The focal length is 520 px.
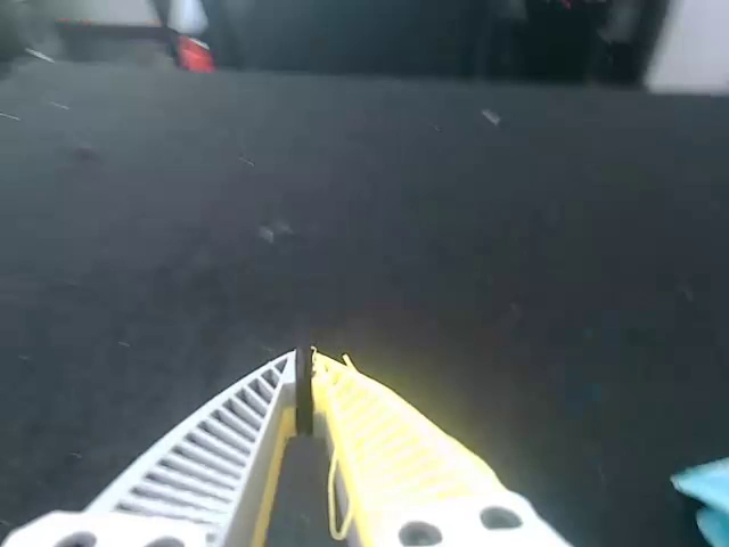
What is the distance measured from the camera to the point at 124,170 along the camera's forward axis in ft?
1.490

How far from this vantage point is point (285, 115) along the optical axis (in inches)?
19.57

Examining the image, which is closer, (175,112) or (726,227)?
(726,227)

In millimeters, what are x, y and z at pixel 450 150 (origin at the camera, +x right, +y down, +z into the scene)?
(82, -96, 432)

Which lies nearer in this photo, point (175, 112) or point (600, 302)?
point (600, 302)

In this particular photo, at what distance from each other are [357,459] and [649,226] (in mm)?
331

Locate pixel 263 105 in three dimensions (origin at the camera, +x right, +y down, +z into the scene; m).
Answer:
(-0.087, -0.159, 0.514)

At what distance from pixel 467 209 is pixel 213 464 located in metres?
0.318

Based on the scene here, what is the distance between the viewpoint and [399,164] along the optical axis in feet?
1.395

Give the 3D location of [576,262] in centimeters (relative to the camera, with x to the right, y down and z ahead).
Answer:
(14.5, -0.2, 33.4)

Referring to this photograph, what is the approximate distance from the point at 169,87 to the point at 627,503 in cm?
54.4

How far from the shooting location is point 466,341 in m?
0.301

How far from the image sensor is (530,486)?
0.795 ft

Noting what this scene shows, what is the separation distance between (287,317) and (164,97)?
0.340 m

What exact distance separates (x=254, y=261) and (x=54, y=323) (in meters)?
0.134

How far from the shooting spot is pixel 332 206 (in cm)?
39.5

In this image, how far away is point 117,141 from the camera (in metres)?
0.489

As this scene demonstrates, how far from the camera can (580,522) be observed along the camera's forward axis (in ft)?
0.752

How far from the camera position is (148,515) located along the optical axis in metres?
0.076
